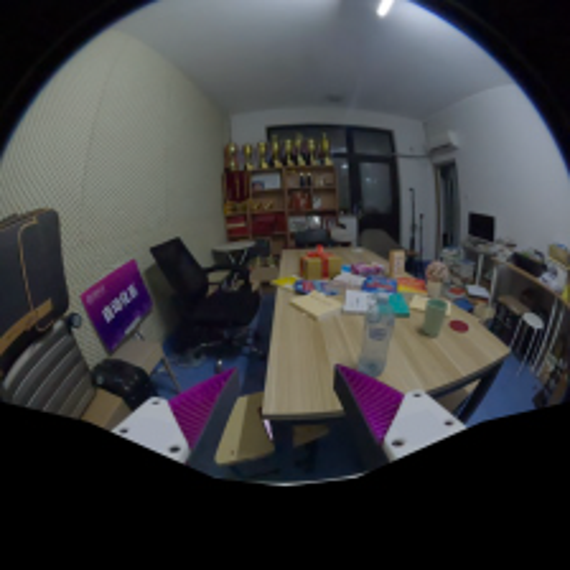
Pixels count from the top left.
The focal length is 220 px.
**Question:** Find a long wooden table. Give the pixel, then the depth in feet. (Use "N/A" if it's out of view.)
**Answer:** 311,370, 1.8ft

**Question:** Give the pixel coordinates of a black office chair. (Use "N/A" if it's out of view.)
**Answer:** 187,281

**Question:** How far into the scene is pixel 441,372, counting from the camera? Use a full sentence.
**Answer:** The picture puts pixel 441,372 at a depth of 1.5ft.

